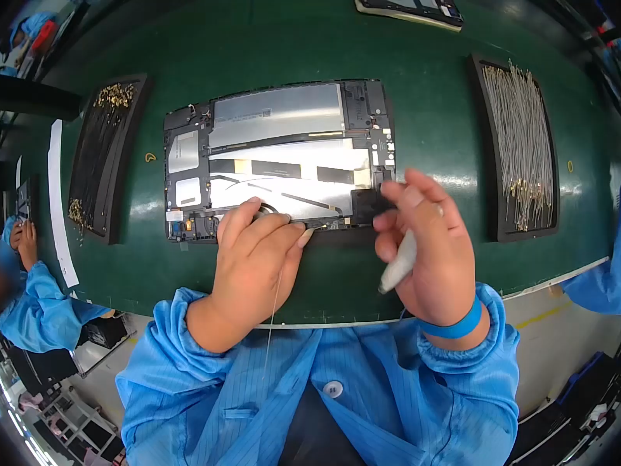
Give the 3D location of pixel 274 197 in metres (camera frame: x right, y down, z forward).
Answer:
(-0.035, -0.033, 0.222)

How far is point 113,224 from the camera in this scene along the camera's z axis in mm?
245

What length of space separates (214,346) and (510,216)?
1.230 feet

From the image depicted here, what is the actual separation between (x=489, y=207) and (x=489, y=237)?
3.8 cm

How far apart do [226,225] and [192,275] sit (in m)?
0.113

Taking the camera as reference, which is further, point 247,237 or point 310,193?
point 310,193

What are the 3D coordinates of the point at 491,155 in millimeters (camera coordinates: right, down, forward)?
(215, -92, 211)

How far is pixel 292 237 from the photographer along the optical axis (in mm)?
196

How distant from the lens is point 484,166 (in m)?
0.226

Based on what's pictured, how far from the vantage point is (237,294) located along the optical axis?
0.609 ft

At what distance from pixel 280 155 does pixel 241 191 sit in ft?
0.168

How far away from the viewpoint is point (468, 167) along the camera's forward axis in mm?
231

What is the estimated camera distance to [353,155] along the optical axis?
8.33 inches

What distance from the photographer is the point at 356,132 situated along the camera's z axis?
206 mm

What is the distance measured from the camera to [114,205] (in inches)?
9.49

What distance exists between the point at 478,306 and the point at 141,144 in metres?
0.408

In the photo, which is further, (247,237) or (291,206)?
(291,206)

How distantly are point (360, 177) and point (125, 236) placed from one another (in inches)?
12.41

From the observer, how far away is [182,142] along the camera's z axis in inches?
8.54

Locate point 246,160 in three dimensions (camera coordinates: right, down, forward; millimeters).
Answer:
(-61, -69, 215)
